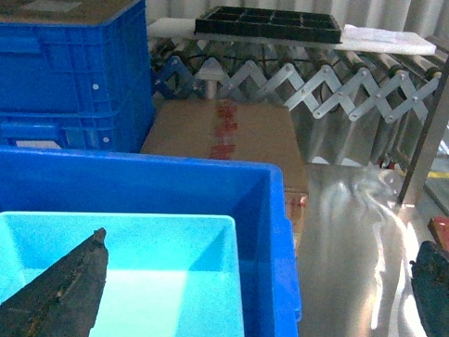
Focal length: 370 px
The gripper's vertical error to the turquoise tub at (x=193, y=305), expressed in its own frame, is 343 millimetres down.
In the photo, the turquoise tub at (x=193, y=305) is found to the left of the gripper.
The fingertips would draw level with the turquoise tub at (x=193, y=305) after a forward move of 260 millimetres.
